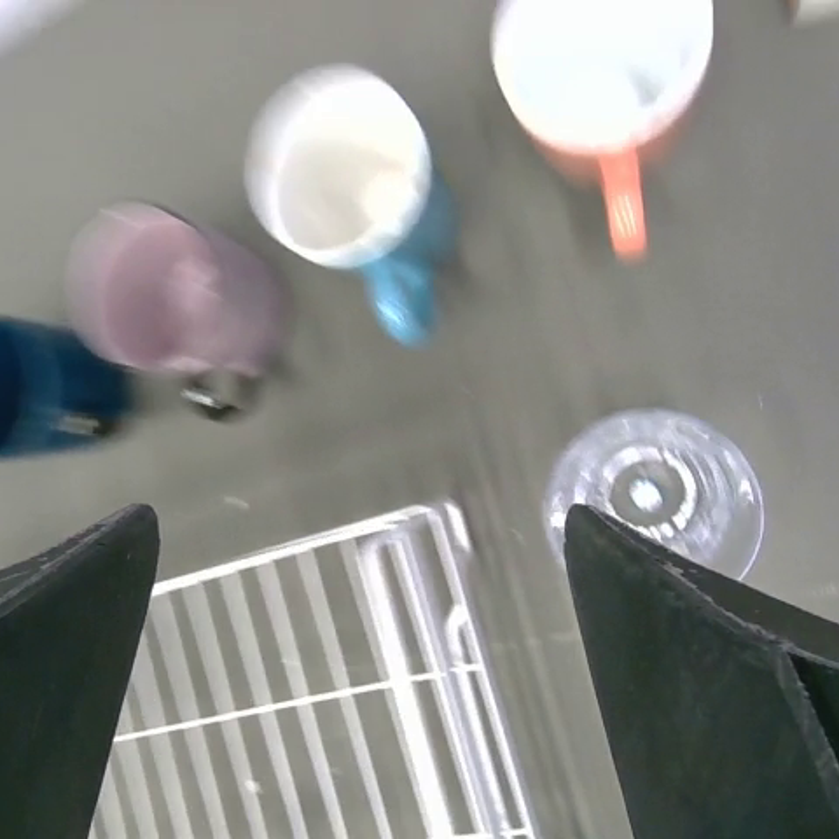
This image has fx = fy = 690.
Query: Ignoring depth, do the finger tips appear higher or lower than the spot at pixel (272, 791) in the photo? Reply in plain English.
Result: The finger tips are higher in the photo.
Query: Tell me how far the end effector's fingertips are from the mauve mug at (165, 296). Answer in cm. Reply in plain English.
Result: 34.0 centimeters in a straight line.
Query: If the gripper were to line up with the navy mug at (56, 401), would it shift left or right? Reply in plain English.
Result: Left, judging by the image.
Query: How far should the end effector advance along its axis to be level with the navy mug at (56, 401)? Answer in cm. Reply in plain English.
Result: Something like 18.9 centimeters.
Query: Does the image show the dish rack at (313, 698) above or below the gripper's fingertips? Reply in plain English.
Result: In the image, the dish rack at (313, 698) is below the gripper's fingertips.
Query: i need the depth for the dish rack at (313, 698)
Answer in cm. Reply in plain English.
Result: It's about 42.6 centimeters away.
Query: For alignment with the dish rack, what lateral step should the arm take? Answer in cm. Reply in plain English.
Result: 3.6 centimeters to the left, more or less.
